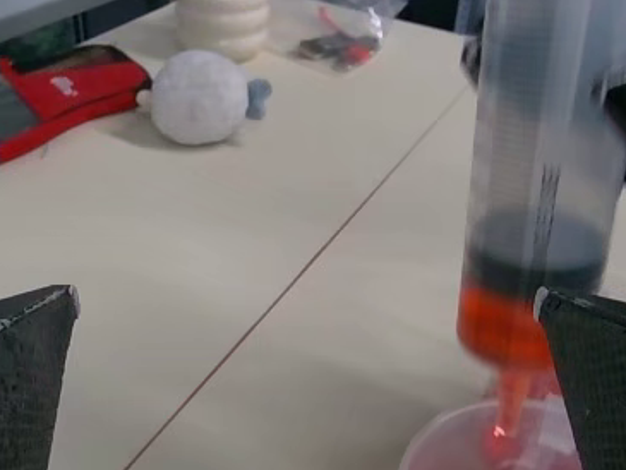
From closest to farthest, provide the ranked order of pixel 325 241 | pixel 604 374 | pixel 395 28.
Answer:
pixel 604 374 → pixel 325 241 → pixel 395 28

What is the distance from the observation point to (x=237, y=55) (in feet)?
2.307

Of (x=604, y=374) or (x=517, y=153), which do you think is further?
(x=517, y=153)

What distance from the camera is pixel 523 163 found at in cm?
16.8

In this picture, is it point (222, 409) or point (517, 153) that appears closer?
point (517, 153)

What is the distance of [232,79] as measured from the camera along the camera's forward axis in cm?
54.5

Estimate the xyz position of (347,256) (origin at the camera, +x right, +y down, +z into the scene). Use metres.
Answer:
(0.022, 0.015, 0.464)

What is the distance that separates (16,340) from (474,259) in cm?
14.0

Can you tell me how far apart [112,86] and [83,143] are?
0.074 m

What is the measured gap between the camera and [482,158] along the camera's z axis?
178 millimetres

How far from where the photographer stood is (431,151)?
59.7cm

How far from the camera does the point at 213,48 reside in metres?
0.690

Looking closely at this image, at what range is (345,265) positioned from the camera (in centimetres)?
45.5

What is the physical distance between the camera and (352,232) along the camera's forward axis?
0.487m

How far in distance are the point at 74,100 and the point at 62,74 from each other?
0.048 meters

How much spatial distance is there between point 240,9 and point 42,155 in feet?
0.861

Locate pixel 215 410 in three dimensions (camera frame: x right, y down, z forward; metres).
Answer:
(-0.051, 0.091, 0.343)

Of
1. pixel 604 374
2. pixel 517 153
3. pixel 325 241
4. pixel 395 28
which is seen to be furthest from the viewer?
pixel 395 28

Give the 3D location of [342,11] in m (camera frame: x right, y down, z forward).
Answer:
(0.031, -0.252, 0.778)

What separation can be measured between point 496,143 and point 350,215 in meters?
0.337

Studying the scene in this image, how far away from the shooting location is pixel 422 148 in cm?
59.9
